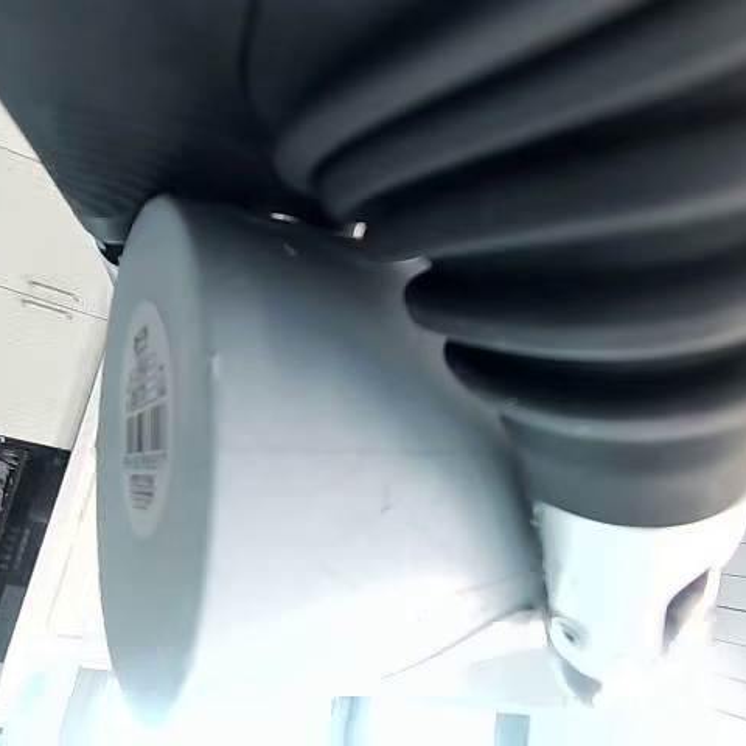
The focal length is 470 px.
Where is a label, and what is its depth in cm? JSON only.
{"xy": [145, 358], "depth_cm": 8.2}
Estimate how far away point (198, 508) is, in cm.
6.2
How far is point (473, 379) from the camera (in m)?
0.07
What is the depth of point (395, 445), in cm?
7.0
